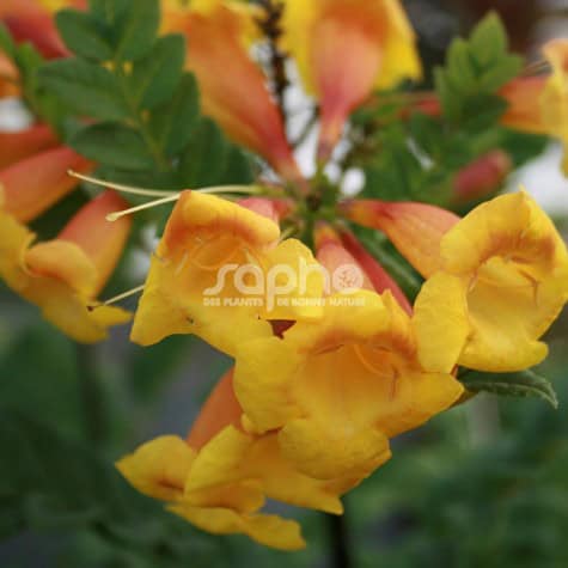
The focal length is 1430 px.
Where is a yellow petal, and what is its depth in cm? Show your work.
Position in the image: (244, 525)
Edges: (169, 508), (304, 541)
Size in the image = sqrt((304 - 169)**2 + (541 - 508)**2) = 139 px
Actual size ~ 2.5 cm
Distance = focal length * actual size / size in the image = 1430 * 2.5 / 139 = 25.7 cm
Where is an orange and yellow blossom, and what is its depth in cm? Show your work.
Position in the image: (340, 383)
Edges: (249, 431), (450, 330)
Size in the image = sqrt((450 - 249)**2 + (431 - 330)**2) = 225 px
Actual size ~ 3.6 cm
Distance = focal length * actual size / size in the image = 1430 * 3.6 / 225 = 22.9 cm
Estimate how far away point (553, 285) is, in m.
0.237
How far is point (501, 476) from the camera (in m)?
0.356
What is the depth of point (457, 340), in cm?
22.4
